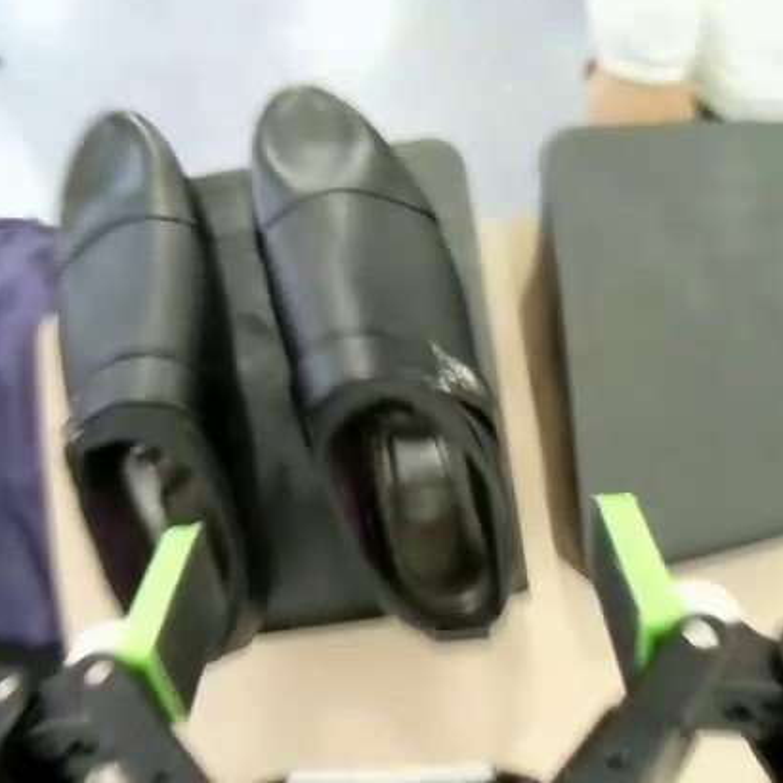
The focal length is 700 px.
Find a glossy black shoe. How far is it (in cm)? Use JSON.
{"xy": [365, 287], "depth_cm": 28.7}
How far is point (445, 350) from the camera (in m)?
0.28
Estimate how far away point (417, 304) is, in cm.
28.9
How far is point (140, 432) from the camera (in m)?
0.26
